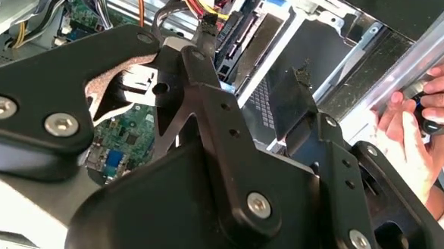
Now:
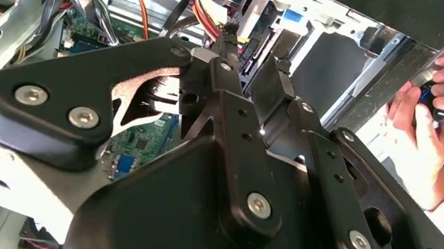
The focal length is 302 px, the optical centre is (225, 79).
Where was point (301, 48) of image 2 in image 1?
[283, 34]
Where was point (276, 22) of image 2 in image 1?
[260, 6]
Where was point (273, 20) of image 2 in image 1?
[257, 4]
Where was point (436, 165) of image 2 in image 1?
[426, 180]
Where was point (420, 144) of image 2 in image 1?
[408, 155]
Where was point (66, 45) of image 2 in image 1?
[64, 31]
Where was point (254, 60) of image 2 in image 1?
[238, 44]
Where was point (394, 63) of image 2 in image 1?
[372, 52]
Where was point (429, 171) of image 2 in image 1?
[420, 188]
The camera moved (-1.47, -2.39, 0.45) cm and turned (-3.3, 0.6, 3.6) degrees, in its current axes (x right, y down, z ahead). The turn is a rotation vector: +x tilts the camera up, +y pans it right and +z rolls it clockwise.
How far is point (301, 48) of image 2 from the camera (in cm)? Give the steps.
Same point in image 1: (283, 34)
Lens distortion: small
Corrected for the turn = (283, 34) rotated by (3.3, -0.6, -3.6) degrees = (277, 13)
Parallax in y = 13 - 48 = -35 px
Pixels from centre = 13 - 79 = -66 px
Depth = (focal length * move down - pixels from centre * move ahead) / parallax = (302 * (-2.39) - (-66) * 0.45) / (-35) = (-721.78 - (-29.7)) / (-35) = -692.08 / (-35) = 19.8 cm
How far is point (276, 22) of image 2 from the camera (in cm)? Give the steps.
Same point in image 1: (260, 6)
Lens distortion: small
Corrected for the turn = (260, 6) rotated by (3.3, -0.6, -3.6) degrees = (252, -15)
Parallax in y = -15 - 22 = -37 px
Pixels from centre = -15 - 79 = -94 px
Depth = (focal length * move down - pixels from centre * move ahead) / parallax = (302 * (-2.39) - (-94) * 0.45) / (-37) = (-721.78 - (-42.3)) / (-37) = -679.48 / (-37) = 18.4 cm
